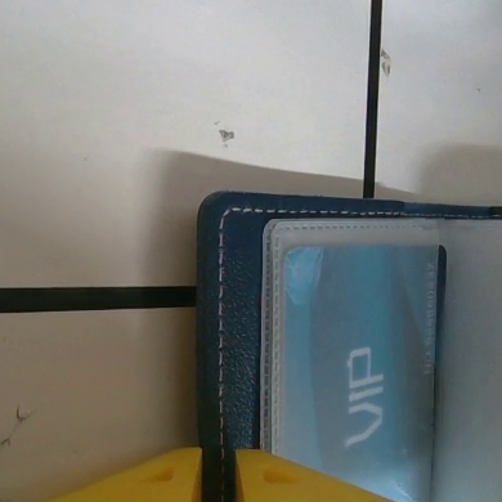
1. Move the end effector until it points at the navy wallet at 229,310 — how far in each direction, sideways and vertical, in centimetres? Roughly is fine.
0 right and 3 up
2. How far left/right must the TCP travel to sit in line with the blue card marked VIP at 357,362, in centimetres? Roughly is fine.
3 right
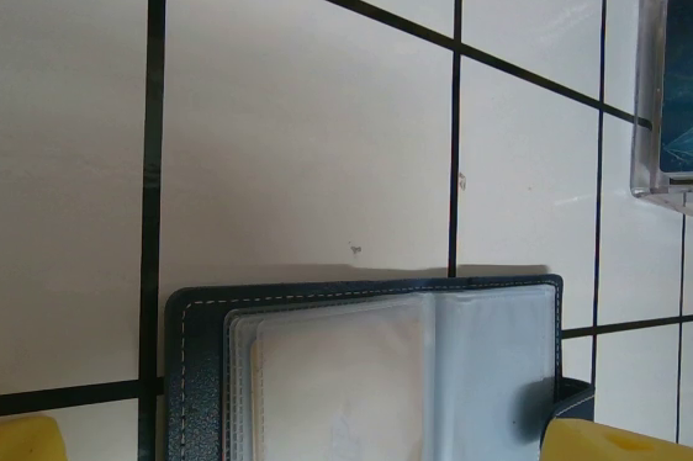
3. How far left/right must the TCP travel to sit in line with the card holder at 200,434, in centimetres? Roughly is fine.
2 left
